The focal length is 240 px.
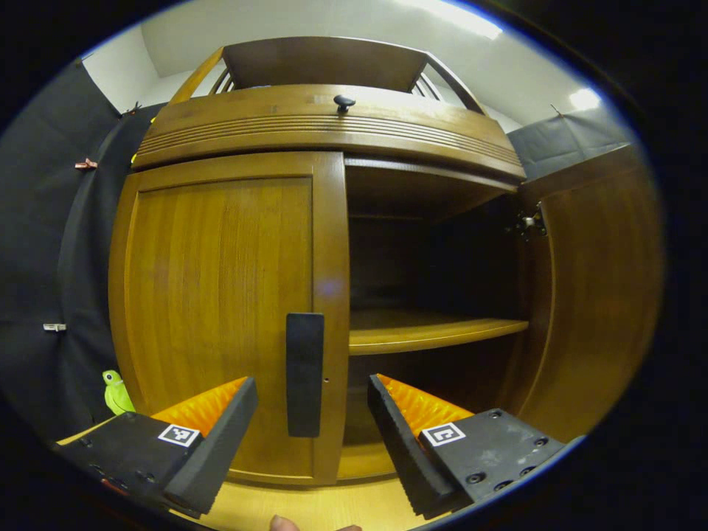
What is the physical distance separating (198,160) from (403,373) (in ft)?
2.353

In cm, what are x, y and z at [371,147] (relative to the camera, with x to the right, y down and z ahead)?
(2.6, -15.7, 24.8)

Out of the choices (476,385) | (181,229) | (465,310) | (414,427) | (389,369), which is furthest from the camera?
(389,369)

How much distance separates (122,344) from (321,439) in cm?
28.3

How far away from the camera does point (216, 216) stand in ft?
0.690

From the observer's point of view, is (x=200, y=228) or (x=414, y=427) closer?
(x=414, y=427)

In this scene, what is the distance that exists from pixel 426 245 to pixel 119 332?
27.50 inches

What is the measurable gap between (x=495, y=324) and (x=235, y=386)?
12.74 inches

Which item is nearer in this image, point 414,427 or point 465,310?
point 414,427

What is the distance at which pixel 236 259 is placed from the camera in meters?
0.214

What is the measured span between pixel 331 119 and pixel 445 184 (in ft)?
0.622

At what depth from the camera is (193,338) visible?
198mm

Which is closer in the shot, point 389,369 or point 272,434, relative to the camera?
point 272,434

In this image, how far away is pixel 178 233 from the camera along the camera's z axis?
200mm

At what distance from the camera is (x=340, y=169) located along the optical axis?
23.7cm

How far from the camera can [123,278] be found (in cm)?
17.4

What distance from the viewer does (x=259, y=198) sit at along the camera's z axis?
221 millimetres

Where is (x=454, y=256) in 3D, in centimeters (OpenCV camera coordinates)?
(23.1, -2.4, 50.5)

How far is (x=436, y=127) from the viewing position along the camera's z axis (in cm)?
26.8

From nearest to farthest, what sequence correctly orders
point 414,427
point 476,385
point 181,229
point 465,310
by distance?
point 414,427 → point 181,229 → point 476,385 → point 465,310

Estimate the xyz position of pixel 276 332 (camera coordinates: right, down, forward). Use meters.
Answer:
(-0.075, 0.077, 0.218)

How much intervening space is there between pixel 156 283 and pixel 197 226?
88 millimetres

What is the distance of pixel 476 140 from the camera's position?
0.911 feet
